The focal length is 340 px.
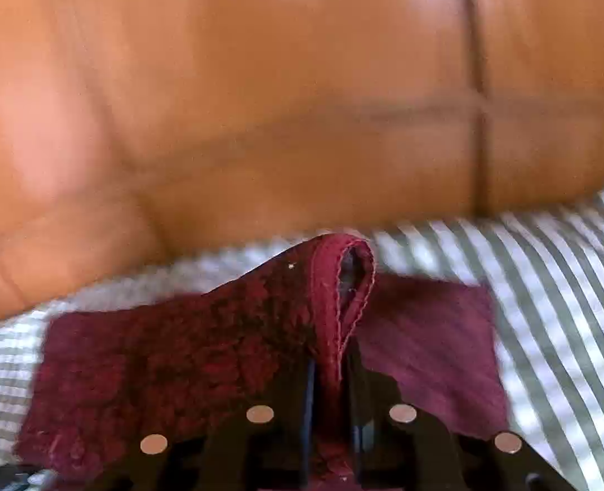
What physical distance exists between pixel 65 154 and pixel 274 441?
448mm

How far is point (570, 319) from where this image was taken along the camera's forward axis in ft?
0.75

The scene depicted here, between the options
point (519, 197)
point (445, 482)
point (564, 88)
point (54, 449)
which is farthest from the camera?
point (519, 197)

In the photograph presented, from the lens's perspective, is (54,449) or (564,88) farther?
(564,88)

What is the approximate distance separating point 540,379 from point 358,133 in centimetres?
29.6

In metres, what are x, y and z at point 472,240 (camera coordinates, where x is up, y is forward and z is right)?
(0.007, 0.319, 0.174)

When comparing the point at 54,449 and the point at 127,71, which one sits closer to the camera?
the point at 54,449

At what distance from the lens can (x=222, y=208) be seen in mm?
404

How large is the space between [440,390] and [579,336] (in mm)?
159

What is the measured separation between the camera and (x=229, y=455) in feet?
0.20

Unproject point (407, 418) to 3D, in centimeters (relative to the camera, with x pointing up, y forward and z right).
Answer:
(-3.9, 6.8, 2.4)

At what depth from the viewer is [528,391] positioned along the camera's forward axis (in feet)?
0.66

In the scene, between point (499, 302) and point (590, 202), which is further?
point (590, 202)

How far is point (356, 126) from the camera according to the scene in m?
0.35

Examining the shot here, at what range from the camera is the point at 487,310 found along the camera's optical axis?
0.709 ft

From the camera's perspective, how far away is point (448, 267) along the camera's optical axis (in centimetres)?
30.9

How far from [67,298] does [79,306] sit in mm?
68

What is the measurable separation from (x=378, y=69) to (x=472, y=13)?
4.87 inches

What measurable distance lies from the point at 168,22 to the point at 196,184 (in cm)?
19.2

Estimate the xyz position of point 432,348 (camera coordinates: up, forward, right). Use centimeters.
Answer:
(-6.6, 20.4, 8.5)

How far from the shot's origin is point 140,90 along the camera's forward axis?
31.8 cm

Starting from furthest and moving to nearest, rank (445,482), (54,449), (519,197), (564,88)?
(519,197) → (564,88) → (54,449) → (445,482)

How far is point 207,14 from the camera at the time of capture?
27.4cm
